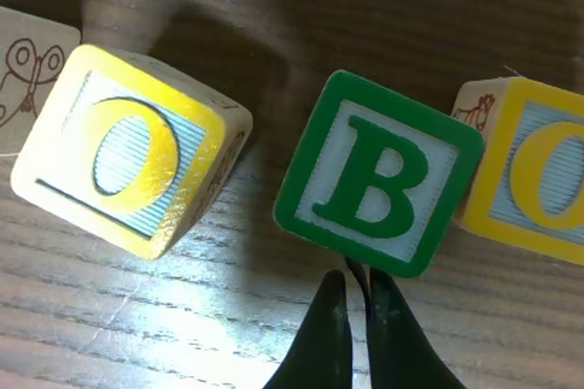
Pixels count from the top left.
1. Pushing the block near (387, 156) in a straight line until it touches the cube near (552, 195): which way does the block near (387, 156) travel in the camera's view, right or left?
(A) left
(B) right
B
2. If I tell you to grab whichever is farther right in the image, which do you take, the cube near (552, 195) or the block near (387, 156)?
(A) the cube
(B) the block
A
